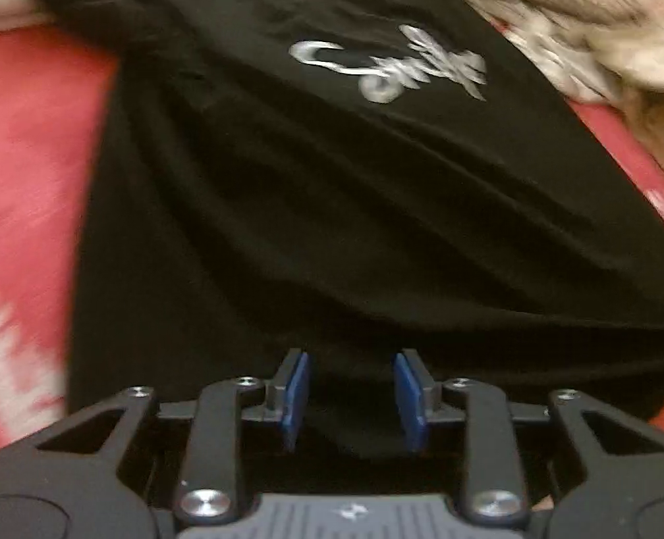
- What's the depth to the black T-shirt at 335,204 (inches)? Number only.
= 10.0
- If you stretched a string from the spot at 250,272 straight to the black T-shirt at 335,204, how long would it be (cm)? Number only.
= 6.3
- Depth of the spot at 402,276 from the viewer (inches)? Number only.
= 9.5
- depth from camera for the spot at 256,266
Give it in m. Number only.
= 0.221
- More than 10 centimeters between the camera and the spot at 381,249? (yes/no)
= yes
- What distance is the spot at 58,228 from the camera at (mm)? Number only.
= 208
